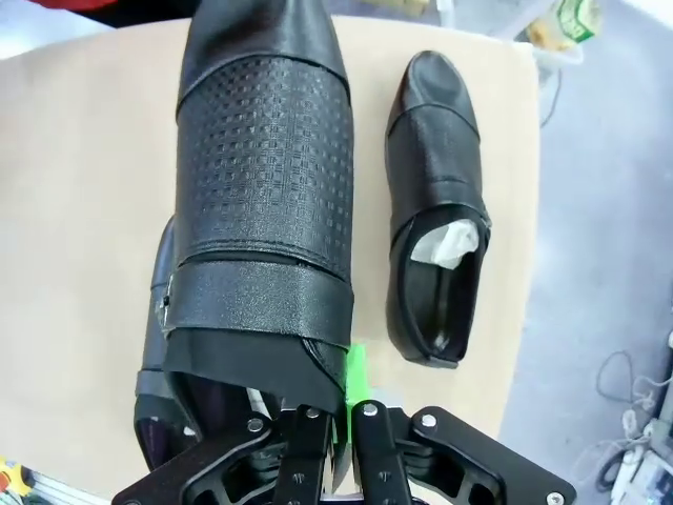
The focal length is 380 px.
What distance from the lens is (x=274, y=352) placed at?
105 millimetres

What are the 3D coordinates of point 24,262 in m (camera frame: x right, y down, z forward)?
(-0.369, 0.003, 0.347)

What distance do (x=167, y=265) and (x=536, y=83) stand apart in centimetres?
40.8

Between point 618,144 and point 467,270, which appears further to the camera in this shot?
point 618,144

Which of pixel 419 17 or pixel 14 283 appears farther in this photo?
pixel 419 17

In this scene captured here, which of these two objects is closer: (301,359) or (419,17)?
(301,359)

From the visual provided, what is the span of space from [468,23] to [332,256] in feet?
4.640

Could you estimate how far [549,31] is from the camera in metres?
1.010

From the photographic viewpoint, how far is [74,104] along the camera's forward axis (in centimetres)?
32.7

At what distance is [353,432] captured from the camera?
3.79 inches

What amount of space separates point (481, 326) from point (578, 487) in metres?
1.814

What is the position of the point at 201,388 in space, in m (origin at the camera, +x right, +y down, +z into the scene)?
(-0.045, 0.043, 0.118)

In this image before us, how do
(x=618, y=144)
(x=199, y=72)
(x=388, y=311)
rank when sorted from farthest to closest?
(x=618, y=144) > (x=388, y=311) > (x=199, y=72)

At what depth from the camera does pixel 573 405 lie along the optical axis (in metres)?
1.322

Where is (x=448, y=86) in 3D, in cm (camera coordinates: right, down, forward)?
(10.0, -15.4, 30.6)

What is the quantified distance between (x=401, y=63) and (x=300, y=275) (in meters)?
0.303

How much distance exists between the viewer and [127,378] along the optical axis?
0.365 metres

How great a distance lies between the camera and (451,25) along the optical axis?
3.721ft

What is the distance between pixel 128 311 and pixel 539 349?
1396 mm

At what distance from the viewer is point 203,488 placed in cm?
7.8

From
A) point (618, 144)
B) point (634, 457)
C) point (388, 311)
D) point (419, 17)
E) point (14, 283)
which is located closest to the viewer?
point (388, 311)

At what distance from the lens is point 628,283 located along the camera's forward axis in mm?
1278

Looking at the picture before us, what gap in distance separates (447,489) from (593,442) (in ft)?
6.213
